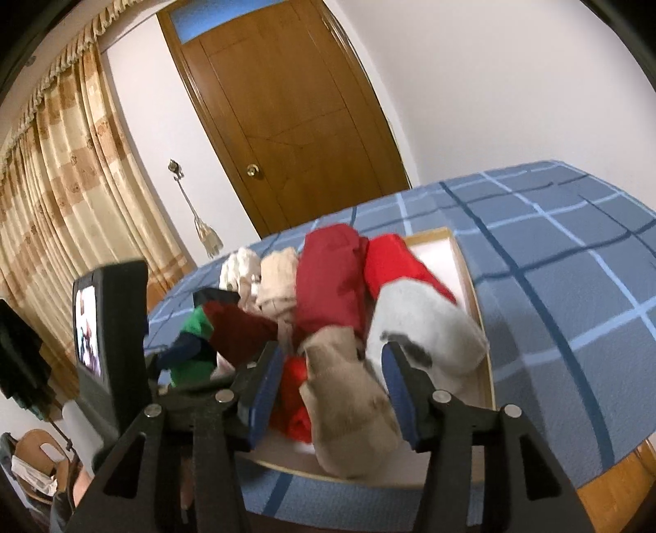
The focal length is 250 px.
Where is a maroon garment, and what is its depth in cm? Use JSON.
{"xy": [331, 289], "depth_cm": 20.5}
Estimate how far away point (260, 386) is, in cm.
8.4
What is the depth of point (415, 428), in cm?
6.7
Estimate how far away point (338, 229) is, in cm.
26.3
